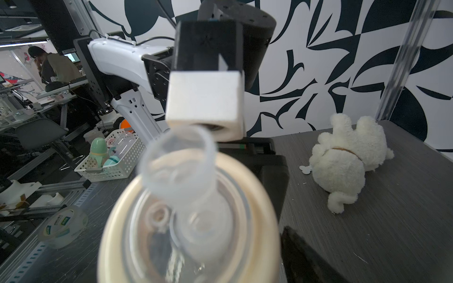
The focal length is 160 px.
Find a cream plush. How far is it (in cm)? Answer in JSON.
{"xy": [340, 166], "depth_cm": 37.1}
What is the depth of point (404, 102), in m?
0.556
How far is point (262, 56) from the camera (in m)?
0.143
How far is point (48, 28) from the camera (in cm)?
54.9
